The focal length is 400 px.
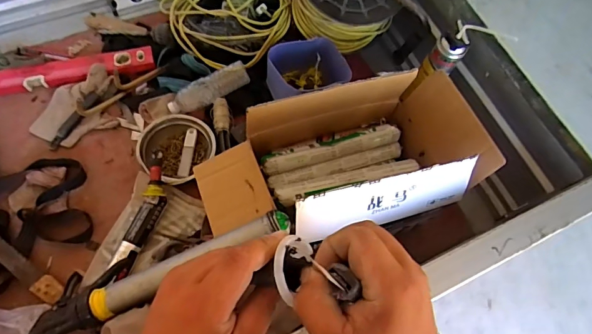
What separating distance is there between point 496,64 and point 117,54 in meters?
0.95

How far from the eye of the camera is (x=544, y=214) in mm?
546

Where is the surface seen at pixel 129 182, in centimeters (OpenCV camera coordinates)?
(-40.8, 3.9, 98.4)

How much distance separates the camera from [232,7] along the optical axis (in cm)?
107.0

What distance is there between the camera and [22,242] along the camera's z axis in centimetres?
90.1

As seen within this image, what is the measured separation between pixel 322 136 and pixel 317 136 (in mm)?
12

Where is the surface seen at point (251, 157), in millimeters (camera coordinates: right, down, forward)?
(-91, -18, 819)

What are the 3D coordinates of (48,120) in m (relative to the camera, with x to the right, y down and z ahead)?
(-0.626, -0.118, 1.015)

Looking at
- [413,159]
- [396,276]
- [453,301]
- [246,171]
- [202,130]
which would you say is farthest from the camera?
[453,301]

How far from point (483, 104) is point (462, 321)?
915 mm

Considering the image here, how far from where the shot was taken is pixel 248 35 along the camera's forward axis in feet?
3.43

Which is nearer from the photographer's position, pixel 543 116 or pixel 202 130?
pixel 543 116

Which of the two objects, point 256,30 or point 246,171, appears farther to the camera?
point 256,30

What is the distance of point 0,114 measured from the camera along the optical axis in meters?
1.02

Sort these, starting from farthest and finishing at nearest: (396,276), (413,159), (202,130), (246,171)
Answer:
1. (202,130)
2. (413,159)
3. (246,171)
4. (396,276)

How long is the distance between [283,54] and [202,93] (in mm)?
233

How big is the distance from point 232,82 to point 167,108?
7.25 inches

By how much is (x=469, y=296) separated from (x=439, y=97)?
0.97m

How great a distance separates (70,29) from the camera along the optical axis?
46.16 inches

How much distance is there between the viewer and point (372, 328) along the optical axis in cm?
26.1

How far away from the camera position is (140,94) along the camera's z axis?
3.510ft

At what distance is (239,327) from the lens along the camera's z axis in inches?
11.92

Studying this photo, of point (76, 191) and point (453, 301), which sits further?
point (453, 301)
